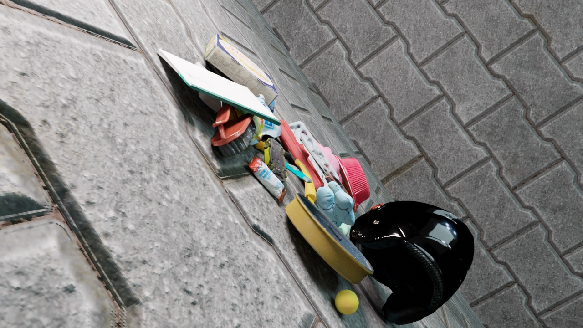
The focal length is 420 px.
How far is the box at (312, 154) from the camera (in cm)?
106.9
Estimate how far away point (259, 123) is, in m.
0.864
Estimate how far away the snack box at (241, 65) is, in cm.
101.8
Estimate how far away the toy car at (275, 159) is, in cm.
84.9
